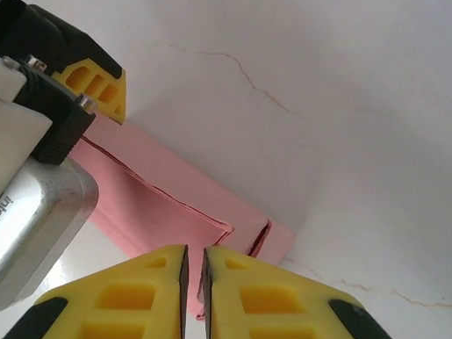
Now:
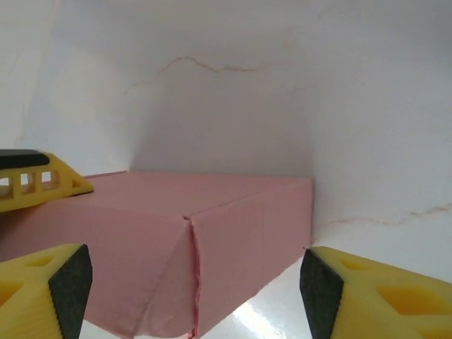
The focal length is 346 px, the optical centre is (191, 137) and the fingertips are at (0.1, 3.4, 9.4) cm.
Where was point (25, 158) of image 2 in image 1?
[110, 63]
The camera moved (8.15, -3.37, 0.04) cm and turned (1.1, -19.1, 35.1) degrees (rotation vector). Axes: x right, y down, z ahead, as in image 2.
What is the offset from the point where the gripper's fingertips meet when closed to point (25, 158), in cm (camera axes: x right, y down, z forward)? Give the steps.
Match in image 1: (110, 63)
Lens distortion: small
With the camera's turn undone = (110, 63) rotated by (-1.1, 19.1, -35.1) degrees = (195, 96)
Disparity in x = 195 − 25 = 170 px
Pixels from centre = 195 − 191 = 4 px
Depth = (focal length × move right − pixels from centre × move ahead) ÷ disparity = (346 × 8.15 − 4 × 0.04) ÷ 170 = (2819.9 − 0.16) ÷ 170 = 2819.74 ÷ 170 = 16.6 cm
Right of the camera = (x − centre x) × depth ÷ focal length = (25 − 191) × 16.6 ÷ 346 = -8.0 cm
Down from the camera = (y − centre y) × depth ÷ focal length = (158 − 137) × 16.6 ÷ 346 = 1.0 cm
Offset = (right, down, depth) − fingertips = (-8.0, 1.0, 16.6) − (0.1, 3.4, 9.4) = (-8.1, -2.4, 7.2) cm
Is that point where the fingertips would close? no
